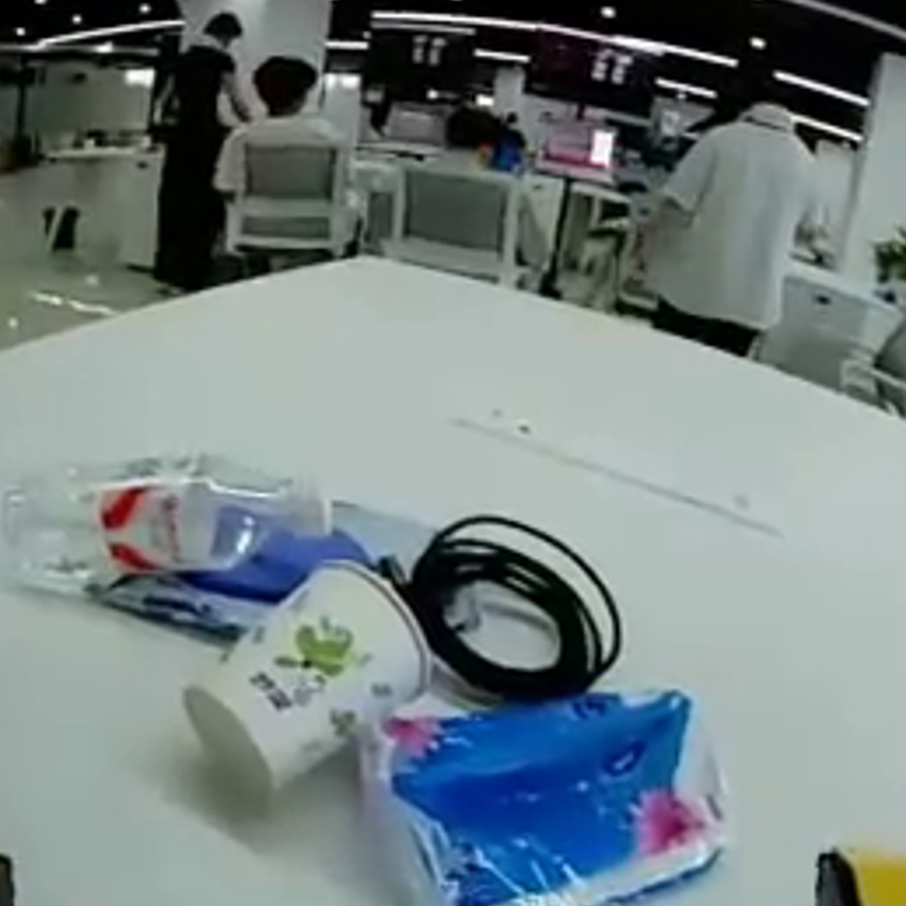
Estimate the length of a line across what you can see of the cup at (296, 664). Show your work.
True size ≈ 5.4 cm
Edge pixels: (266, 621), (349, 738)
Size in the image = √((349 - 266)² + (738 - 621)²) = 143 px
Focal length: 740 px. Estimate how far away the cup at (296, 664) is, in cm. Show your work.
Depth = focal length · true size / size in the image = 740 · 5.4 / 143 = 27.9 cm
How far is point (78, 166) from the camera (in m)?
4.608
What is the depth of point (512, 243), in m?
2.287
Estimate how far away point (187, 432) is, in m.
0.557
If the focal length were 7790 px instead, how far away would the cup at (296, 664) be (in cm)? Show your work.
Depth = focal length · true size / size in the image = 7790 · 5.4 / 143 = 294.2 cm
